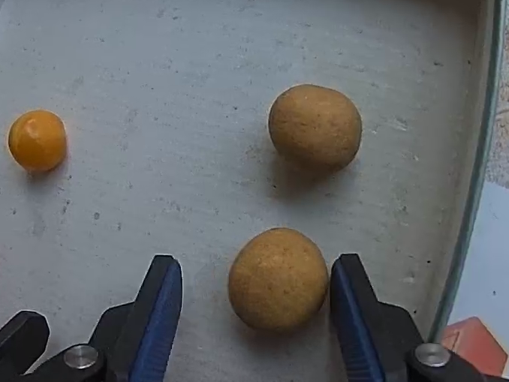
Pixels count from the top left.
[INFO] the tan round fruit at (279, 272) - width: 28 millimeters
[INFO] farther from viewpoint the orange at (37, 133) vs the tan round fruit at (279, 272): the orange
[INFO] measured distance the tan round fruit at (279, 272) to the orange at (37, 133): 94 millimeters
